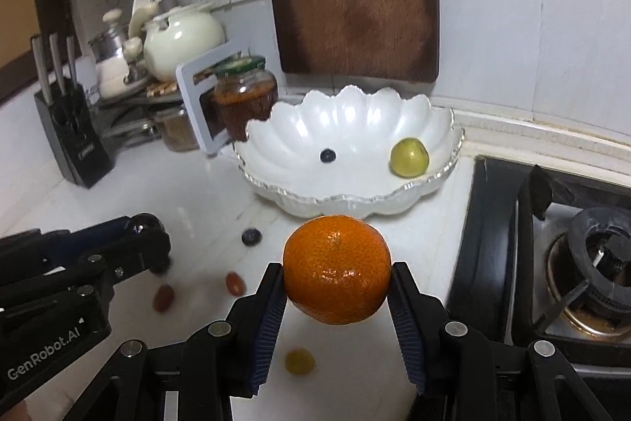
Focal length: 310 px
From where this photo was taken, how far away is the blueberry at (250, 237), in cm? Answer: The camera is separated from the blueberry at (250, 237) by 32 centimeters.
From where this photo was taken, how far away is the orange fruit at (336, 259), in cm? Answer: The camera is separated from the orange fruit at (336, 259) by 10 centimeters.
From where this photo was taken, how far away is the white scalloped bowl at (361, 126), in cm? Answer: The camera is separated from the white scalloped bowl at (361, 126) by 48 centimeters.
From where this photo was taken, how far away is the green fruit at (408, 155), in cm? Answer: The camera is separated from the green fruit at (408, 155) by 35 centimeters.
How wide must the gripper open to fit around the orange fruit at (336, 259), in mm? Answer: The orange fruit at (336, 259) is approximately 39 millimeters in width.
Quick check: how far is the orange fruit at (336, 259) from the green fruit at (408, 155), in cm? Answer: The real-world distance between the orange fruit at (336, 259) and the green fruit at (408, 155) is approximately 27 centimeters.
